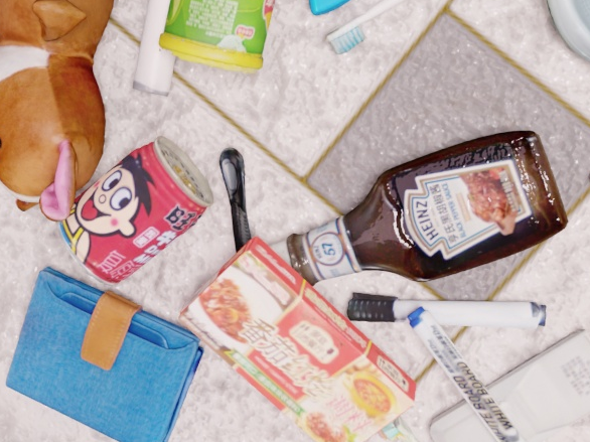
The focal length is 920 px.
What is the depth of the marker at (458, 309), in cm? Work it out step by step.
Edge pixels: (347, 307), (546, 317)
Actual size across the view ≈ 13.4 cm
Size in the image = √((546 − 347)² + (317 − 307)²) = 199 px
Distance from the camera = focal length × actual size ÷ size in the image = 920 × 13.4 ÷ 199 = 61.9 cm
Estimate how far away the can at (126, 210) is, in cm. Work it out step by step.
Edge pixels: (77, 259), (193, 163)
Actual size across the view ≈ 10.4 cm
Size in the image = √((193 − 77)² + (259 − 163)²) = 151 px
Distance from the camera = focal length × actual size ÷ size in the image = 920 × 10.4 ÷ 151 = 63.4 cm
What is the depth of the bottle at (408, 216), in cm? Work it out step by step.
Edge pixels: (289, 263), (554, 177)
Actual size across the view ≈ 18.3 cm
Size in the image = √((554 − 289)² + (263 − 177)²) = 279 px
Distance from the camera = focal length × actual size ÷ size in the image = 920 × 18.3 ÷ 279 = 60.3 cm
